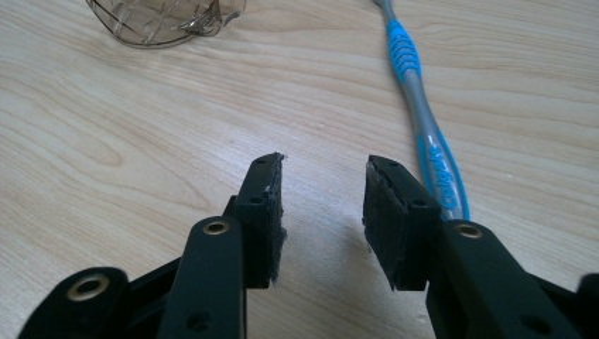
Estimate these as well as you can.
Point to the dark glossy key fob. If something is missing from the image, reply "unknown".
unknown
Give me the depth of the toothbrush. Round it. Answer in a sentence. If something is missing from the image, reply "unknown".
Judging by eye, the toothbrush is 13 centimetres from the camera.
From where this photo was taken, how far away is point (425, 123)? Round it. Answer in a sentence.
The camera is separated from point (425, 123) by 13 centimetres.
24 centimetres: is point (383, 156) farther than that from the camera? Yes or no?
No
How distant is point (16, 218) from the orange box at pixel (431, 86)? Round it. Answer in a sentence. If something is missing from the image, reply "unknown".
unknown
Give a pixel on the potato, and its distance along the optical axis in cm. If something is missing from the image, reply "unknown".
unknown
